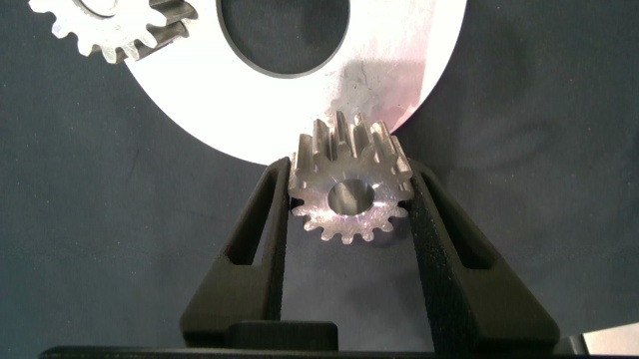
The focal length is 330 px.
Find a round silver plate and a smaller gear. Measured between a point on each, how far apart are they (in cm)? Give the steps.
Round silver plate: at (200, 110), depth ~ 14.7 cm
Smaller gear: at (348, 189), depth ~ 10.9 cm
Difference across the image ~ 7.3 cm
Depth difference = 14.7 - 10.9 = 3.8 cm
Total distance = sqrt(difference across the image**2 + depth difference**2) = sqrt(7.3**2 + 3.8**2) = 8.2 cm
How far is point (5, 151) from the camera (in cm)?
16.3
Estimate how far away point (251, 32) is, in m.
0.133
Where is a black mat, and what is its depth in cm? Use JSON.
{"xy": [81, 219], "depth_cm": 18.8}
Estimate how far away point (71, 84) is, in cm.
14.4
